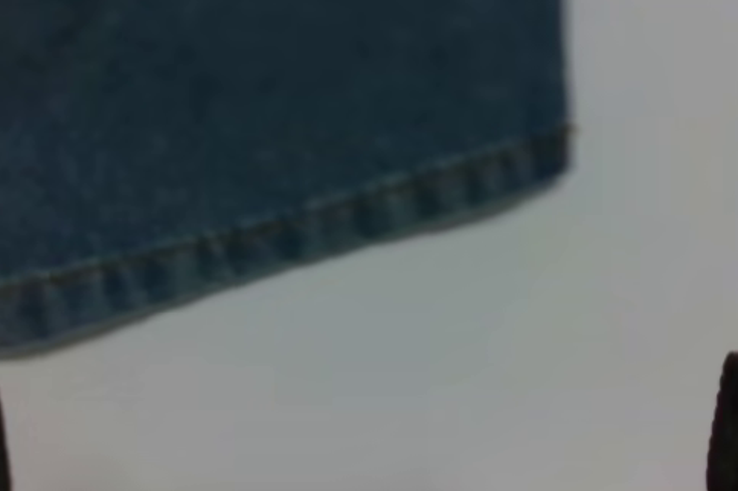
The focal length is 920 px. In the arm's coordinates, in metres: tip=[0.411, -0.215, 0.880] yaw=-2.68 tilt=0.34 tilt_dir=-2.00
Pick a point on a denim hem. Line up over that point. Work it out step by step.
Denim hem: pixel (29, 313)
Where the gripper would land: (205, 213)
Gap right in the image: about -0.048 m
Gap up in the image: about -0.024 m
Image right, in the arm's axes = (cos(yaw), sin(yaw)) = (cos(-2.68), sin(-2.68)) = (-0.895, -0.445)
Image up, in the arm's axes = (-sin(yaw), cos(yaw)) = (0.445, -0.895)
Move = gap right * image right + gap up * image up = -0.048 * (-0.895, -0.445) + (-0.024) * (0.445, -0.895) = (0.032, 0.043) m
Goal = tip + move = (0.411, -0.215) + (0.032, 0.043) = (0.443, -0.172) m
Length of the move = sqrt(0.032^2 + 0.043^2) = 0.054 m
Lined up before the move (within 0.02 m)? 0.054 >= 0.02, so no
